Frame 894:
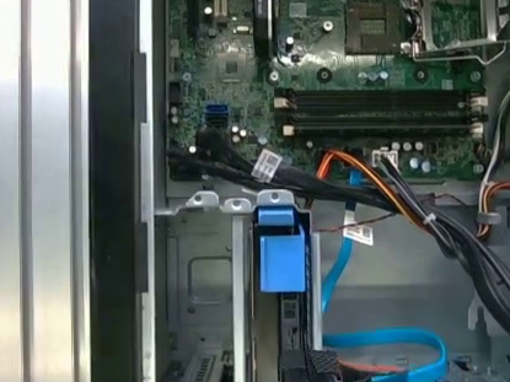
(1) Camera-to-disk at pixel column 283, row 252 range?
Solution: about 229 millimeters
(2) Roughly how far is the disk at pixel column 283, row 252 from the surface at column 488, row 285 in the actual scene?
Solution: about 128 millimeters
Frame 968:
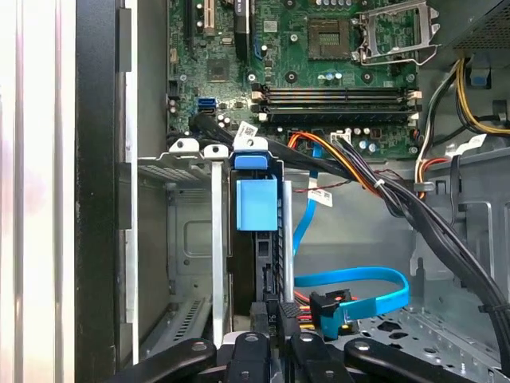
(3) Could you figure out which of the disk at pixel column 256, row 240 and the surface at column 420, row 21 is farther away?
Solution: the surface at column 420, row 21
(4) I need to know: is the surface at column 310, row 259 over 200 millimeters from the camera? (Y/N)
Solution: Y
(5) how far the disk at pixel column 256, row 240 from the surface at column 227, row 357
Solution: about 69 millimeters
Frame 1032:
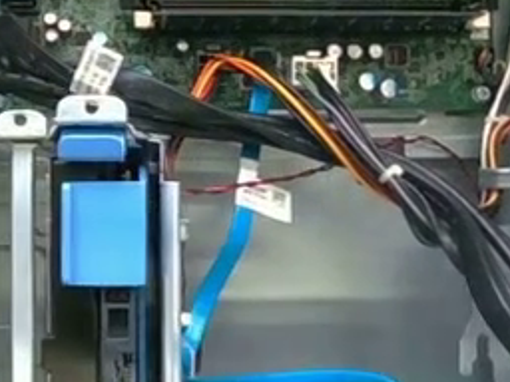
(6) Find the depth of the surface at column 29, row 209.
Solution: about 196 millimeters
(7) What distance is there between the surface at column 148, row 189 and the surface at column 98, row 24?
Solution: about 151 millimeters
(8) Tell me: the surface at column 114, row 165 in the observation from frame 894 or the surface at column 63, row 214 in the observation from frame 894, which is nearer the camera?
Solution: the surface at column 114, row 165 in the observation from frame 894
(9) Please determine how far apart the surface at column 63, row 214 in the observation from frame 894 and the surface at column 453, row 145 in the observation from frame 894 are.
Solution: about 311 millimeters
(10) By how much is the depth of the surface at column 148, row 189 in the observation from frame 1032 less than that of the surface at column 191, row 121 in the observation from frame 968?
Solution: 65 millimeters
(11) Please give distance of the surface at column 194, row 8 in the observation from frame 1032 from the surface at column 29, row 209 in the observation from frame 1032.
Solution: about 160 millimeters
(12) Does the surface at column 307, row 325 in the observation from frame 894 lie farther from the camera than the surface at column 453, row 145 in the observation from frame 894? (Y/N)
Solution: N
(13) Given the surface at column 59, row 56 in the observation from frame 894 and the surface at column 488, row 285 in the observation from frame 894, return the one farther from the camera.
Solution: the surface at column 59, row 56 in the observation from frame 894
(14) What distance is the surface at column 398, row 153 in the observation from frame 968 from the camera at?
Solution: about 309 millimeters
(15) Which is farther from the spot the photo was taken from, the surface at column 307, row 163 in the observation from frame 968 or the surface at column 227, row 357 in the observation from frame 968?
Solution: the surface at column 307, row 163 in the observation from frame 968
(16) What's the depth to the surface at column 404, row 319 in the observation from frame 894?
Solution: about 386 millimeters
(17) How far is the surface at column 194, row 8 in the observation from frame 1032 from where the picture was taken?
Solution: about 329 millimeters
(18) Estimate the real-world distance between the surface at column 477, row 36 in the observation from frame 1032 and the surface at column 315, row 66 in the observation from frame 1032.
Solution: about 84 millimeters
